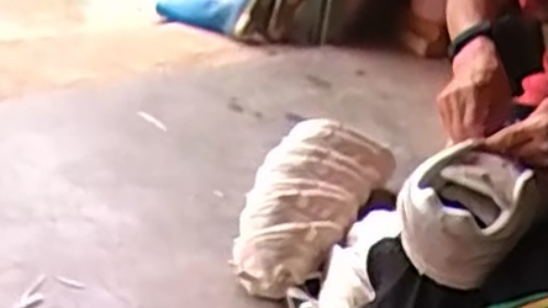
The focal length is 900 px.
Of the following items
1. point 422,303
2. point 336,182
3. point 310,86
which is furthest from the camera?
point 310,86

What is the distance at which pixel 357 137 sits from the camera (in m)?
1.588

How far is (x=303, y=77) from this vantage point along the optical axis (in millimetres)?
1891

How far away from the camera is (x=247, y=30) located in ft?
6.278

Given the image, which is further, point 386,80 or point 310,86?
point 386,80

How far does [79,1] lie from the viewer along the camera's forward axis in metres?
1.799

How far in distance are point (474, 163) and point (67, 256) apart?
2.470 feet

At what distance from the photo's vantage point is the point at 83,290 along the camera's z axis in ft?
4.399

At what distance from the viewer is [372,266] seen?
41.63 inches

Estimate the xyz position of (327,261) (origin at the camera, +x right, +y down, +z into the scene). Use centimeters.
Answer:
(8.4, 16.8, 138.8)

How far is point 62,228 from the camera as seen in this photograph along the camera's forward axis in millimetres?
1426

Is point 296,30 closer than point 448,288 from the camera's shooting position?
No

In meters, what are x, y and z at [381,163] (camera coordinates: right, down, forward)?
(0.200, 0.017, 1.656)

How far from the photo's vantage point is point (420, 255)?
0.895 meters

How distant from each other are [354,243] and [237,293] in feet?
0.671

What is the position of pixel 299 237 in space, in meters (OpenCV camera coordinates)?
(0.039, 0.129, 1.381)

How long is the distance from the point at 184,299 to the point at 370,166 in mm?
432

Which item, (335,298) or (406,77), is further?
(406,77)

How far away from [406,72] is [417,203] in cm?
124.2

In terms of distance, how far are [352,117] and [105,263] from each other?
0.607 m

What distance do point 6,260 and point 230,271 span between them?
0.348 metres

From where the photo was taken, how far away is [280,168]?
1.473m

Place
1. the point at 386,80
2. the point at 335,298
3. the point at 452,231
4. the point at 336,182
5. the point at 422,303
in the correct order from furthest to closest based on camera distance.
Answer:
the point at 386,80 > the point at 336,182 > the point at 335,298 > the point at 422,303 > the point at 452,231
